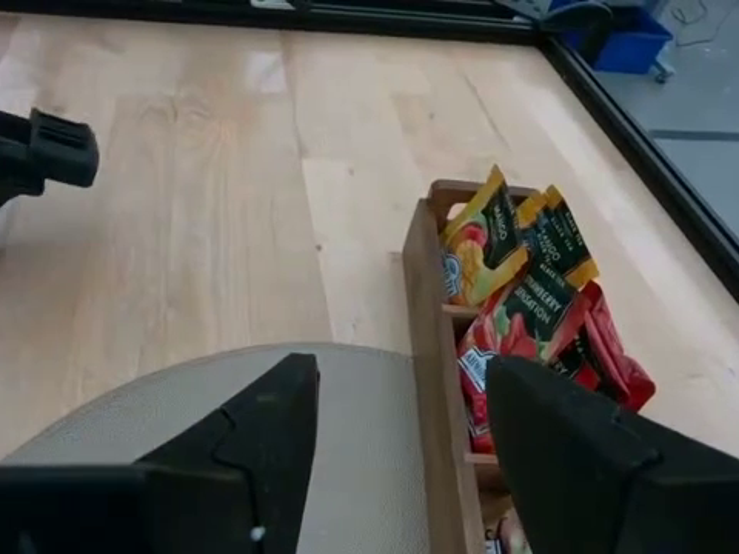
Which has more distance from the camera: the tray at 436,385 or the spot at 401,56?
The spot at 401,56.
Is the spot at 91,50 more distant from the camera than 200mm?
Yes.
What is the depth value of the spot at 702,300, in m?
0.364m.
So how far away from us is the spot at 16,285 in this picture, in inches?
10.9in.
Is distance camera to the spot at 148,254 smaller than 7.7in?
No.
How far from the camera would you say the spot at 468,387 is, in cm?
23.0cm.
